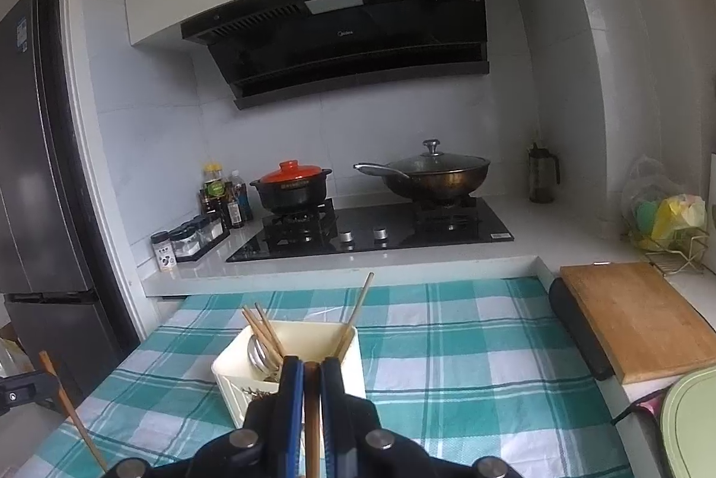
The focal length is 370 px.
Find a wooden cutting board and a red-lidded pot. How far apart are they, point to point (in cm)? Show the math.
Wooden cutting board: pixel (619, 307), depth: about 40.3 cm
Red-lidded pot: pixel (296, 186), depth: about 101.6 cm
Offset across the image: about 58.5 cm
Depth offset = 101.6 - 40.3 = 61.3 cm
Distance = sqrt(offset across the image^2 + depth offset^2) = sqrt(58.5^2 + 61.3^2) = 84.7 cm
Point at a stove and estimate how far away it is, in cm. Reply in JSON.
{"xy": [323, 230], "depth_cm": 107.2}
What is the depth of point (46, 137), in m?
0.81
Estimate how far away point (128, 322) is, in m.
0.98
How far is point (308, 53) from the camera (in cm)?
101.6
